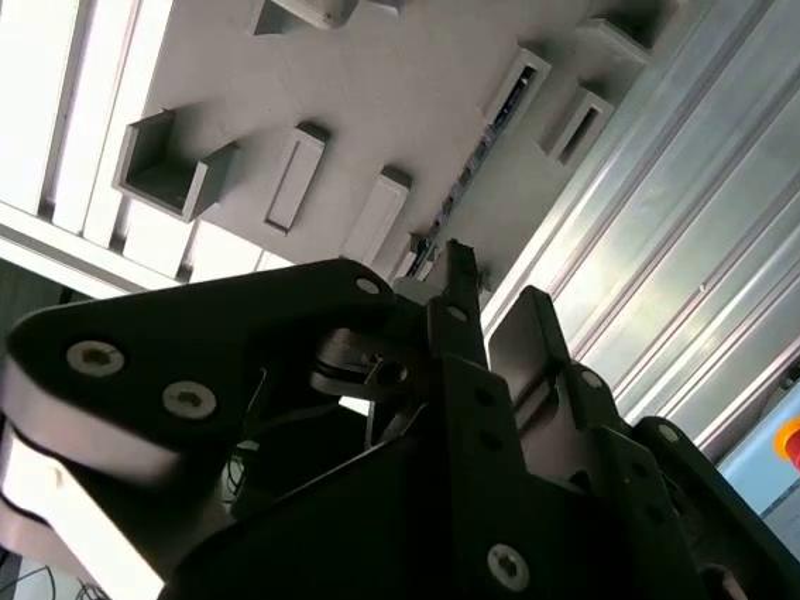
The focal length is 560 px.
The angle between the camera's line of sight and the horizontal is 63°.
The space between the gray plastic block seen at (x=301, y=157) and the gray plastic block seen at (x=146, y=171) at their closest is 2 cm.
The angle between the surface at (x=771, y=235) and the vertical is 90°.
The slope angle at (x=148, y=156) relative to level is 87°.
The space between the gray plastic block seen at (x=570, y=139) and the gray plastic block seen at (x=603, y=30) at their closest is 2 cm.
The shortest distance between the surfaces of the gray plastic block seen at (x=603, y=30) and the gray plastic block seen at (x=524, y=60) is 2 cm.
